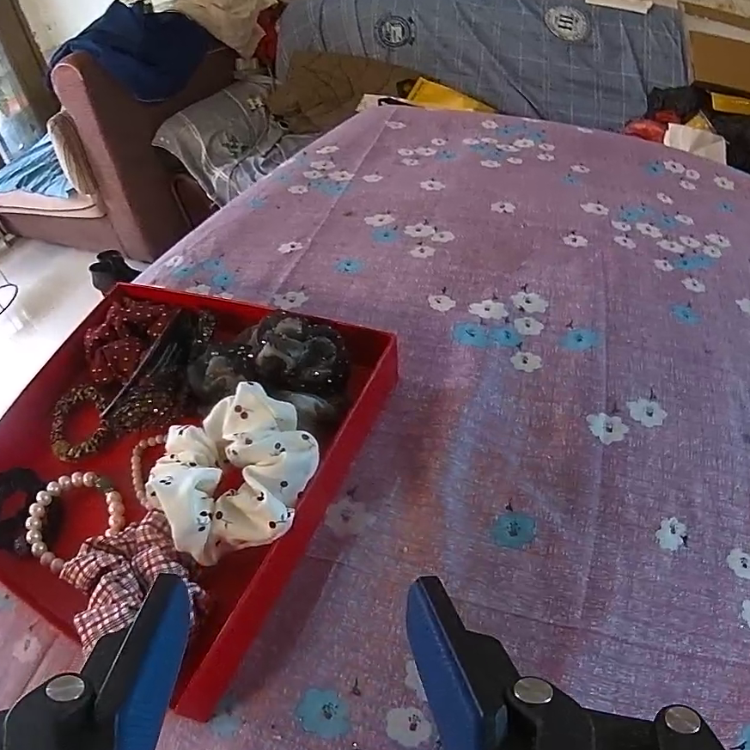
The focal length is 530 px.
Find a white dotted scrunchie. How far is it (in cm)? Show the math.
Pixel: (250, 432)
Edges: (168, 519), (304, 431)
Size in the image = sqrt((304 - 168)^2 + (519 - 431)^2) = 162 px
Actual size ≈ 7.6 cm
Depth = focal length * actual size / size in the image = 530 * 7.6 / 162 = 24.9 cm
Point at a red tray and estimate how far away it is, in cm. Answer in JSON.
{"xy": [254, 583], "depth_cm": 23.0}
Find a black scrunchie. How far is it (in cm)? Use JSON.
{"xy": [6, 533], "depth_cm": 30.6}
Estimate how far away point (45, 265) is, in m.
2.344
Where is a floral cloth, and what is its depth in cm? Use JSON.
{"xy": [637, 440], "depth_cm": 26.3}
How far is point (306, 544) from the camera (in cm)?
27.1
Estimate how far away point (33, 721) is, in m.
0.065
